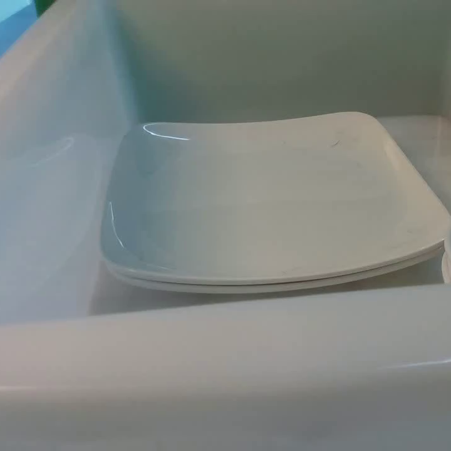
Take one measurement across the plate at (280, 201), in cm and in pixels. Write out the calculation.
True span ≈ 23.3 cm
Edge pixels: (104, 209), (432, 191)
Span in pixels = √((432 - 104)² + (209 - 191)²) = 328 px
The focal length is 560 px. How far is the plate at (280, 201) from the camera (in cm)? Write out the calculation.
Distance = focal length × true span / span in pixels = 560 × 23.3 / 328 = 39.8 cm
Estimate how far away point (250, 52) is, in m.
0.562
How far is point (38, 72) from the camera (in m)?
0.326
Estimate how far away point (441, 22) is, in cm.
56.8
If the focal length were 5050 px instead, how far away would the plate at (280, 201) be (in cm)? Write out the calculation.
Distance = focal length × true span / span in pixels = 5050 × 23.3 / 328 = 358.7 cm
